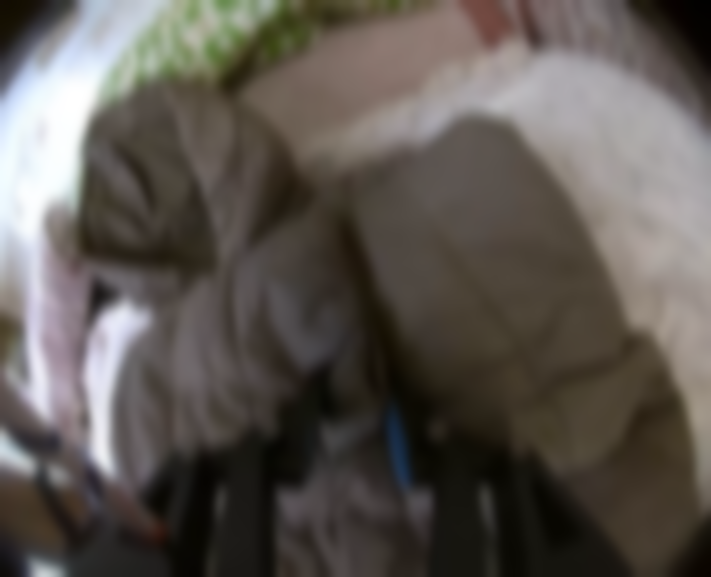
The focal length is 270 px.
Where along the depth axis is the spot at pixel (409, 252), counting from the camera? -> The z-distance from the camera to the spot at pixel (409, 252) is 11.6 cm.
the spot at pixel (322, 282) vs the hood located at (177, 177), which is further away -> Looking at the spot at pixel (322, 282) and the hood located at (177, 177), the one further back is the hood located at (177, 177).
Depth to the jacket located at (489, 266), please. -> The jacket located at (489, 266) is at a depth of 9.5 cm.
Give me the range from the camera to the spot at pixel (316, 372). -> From the viewpoint of this photo, the spot at pixel (316, 372) is 10.7 cm away.
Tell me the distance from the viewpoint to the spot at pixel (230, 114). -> By my estimate, the spot at pixel (230, 114) is 17.2 cm from the camera.
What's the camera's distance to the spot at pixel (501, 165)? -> The distance from the camera to the spot at pixel (501, 165) is 10.0 cm.
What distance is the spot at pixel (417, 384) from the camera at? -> From the lens, the spot at pixel (417, 384) is about 10.0 cm away.
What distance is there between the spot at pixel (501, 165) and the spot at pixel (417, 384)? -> A straight line from the spot at pixel (501, 165) to the spot at pixel (417, 384) would be 10.4 cm long.
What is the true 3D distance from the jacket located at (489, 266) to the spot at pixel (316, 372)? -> distance from the jacket located at (489, 266) to the spot at pixel (316, 372) is roughly 8.0 cm
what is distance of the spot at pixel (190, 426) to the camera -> The camera is separated from the spot at pixel (190, 426) by 12.8 cm.
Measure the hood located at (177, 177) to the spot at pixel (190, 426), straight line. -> In the real scene, the hood located at (177, 177) and the spot at pixel (190, 426) are separated by 24.3 cm, point to point.
